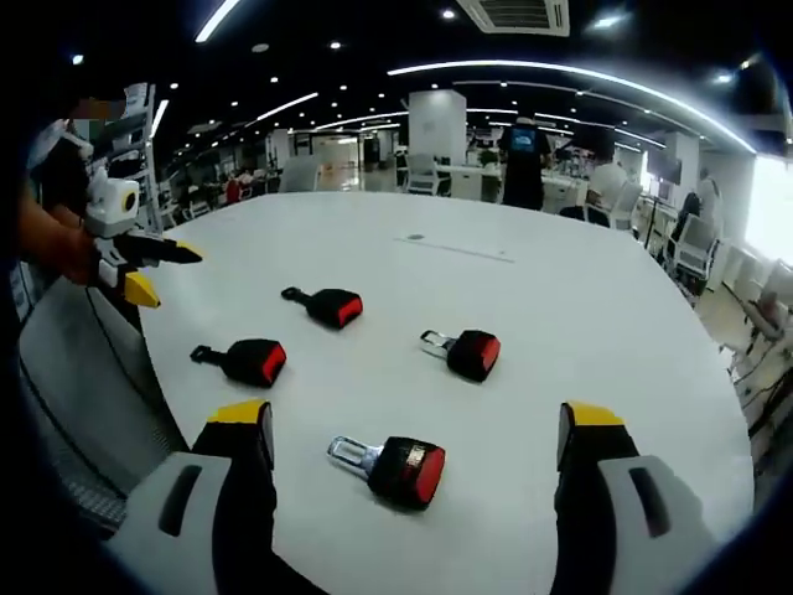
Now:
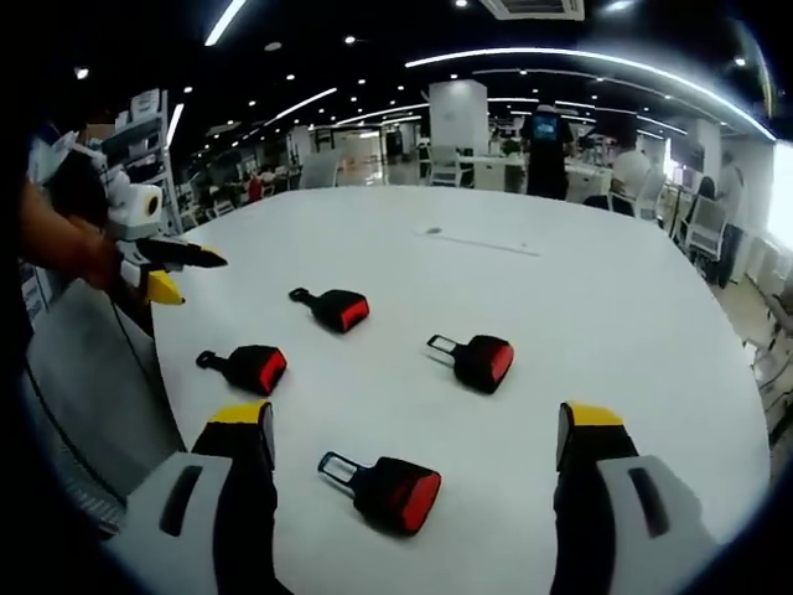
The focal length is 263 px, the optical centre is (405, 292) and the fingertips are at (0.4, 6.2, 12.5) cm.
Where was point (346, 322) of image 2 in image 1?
[342, 319]
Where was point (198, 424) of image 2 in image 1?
[197, 420]
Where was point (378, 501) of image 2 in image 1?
[388, 479]
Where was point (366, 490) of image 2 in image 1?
[375, 470]
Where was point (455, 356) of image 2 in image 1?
[447, 349]
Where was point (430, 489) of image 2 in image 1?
[437, 463]
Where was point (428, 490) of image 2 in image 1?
[435, 464]
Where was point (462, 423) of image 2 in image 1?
[457, 409]
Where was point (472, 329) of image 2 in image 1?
[461, 325]
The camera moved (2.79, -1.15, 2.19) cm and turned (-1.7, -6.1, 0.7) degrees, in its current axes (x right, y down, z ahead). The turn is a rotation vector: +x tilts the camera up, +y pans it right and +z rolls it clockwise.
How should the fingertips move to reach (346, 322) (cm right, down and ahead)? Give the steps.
In image 1: (342, 319)
Lens distortion: small
Without the rotation = (342, 319) rotated by (1.7, 6.1, -0.7) degrees = (371, 311)
Parallax in x = 371 − 346 = 25 px
Pixels from centre = 371 − 405 = -34 px
Depth = (focal length × move right − pixels from centre × move ahead) / parallax = (263 × 2.79 − (-34) × 2.19) / 25 = (733.77 − (-74.46)) / 25 = 808.23 / 25 = 32.3 cm
Right of the camera ≈ -7.4 cm
Down from the camera ≈ 3.8 cm
Offset = (right, down, depth) − fingertips = (-7.4, 3.8, 32.3) − (0.4, 6.2, 12.5) = (-7.8, -2.4, 19.8) cm
Between the fingers? no
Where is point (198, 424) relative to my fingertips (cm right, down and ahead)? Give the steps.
In image 1: (197, 420)
Lens distortion: too large to triangulate
Depth ≈ 20.1 cm
Right of the camera ≈ -23.6 cm
Down from the camera ≈ 15.0 cm
Offset = (right, down, depth) − fingertips = (-23.6, 15.0, 20.1) − (0.4, 6.2, 12.5) = (-24.0, 8.8, 7.6) cm
Between the fingers? no
